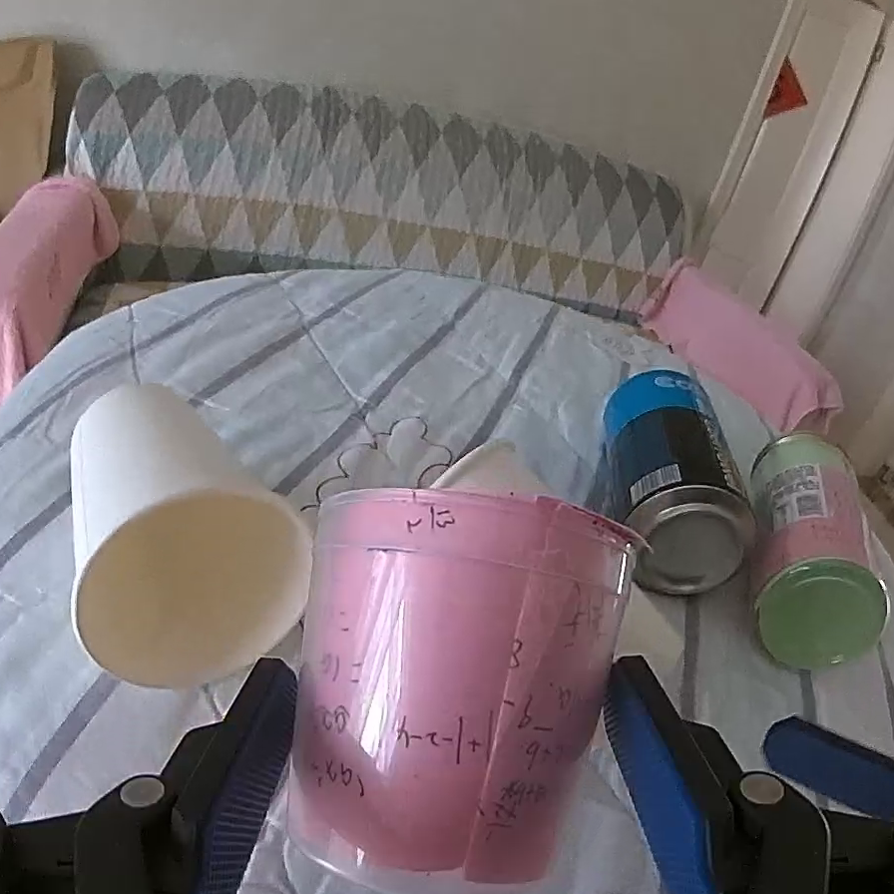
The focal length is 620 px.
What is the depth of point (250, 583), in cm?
17.6
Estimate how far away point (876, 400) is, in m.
2.137
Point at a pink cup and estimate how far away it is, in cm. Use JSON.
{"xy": [460, 691], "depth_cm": 9.0}
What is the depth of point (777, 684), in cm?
24.1
